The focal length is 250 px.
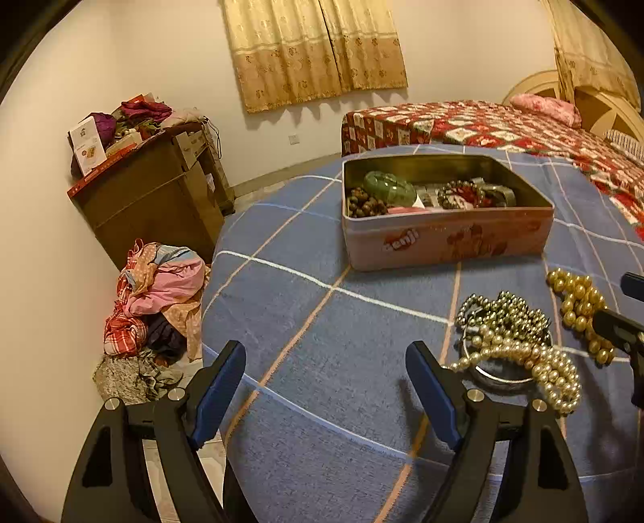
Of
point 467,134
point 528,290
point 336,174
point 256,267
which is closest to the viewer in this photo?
point 528,290

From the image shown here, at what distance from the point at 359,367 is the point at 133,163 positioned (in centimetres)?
114.7

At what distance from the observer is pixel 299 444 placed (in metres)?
0.104

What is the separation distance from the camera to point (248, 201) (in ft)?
6.535

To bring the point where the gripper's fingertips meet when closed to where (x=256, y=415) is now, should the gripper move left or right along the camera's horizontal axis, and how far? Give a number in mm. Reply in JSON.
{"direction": "left", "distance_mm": 37}

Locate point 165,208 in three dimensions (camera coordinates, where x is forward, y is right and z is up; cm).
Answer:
(91.2, -71.2, 30.9)

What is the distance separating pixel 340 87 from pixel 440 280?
2244 millimetres

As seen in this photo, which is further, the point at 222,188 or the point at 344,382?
the point at 222,188

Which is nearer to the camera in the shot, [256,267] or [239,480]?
[239,480]

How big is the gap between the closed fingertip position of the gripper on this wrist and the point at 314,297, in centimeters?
5.8

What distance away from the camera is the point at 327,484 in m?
0.086

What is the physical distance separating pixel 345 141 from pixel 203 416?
158.1 centimetres

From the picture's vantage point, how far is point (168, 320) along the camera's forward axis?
83.9 centimetres

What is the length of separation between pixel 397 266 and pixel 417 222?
4.2cm

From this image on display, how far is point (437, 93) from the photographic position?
192.5 centimetres

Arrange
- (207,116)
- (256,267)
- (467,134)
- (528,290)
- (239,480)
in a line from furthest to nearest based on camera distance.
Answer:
(207,116), (467,134), (256,267), (528,290), (239,480)

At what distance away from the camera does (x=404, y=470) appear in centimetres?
8.5

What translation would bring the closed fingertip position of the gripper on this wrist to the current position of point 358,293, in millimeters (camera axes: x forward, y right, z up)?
(54, 26, 23)

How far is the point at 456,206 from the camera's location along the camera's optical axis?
248mm

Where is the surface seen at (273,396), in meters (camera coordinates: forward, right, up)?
(0.126, -0.029, -0.067)

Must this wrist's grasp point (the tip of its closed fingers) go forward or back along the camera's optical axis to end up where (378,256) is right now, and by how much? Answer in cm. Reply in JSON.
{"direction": "forward", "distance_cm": 6.1}

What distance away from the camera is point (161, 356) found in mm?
835

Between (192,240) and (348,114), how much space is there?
108.3 centimetres

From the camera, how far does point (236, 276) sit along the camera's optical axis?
0.707ft

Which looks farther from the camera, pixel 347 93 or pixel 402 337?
pixel 347 93

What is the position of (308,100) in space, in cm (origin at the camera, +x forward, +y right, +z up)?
(173.1, -14.4, 151.5)

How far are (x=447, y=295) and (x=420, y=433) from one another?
0.339 feet
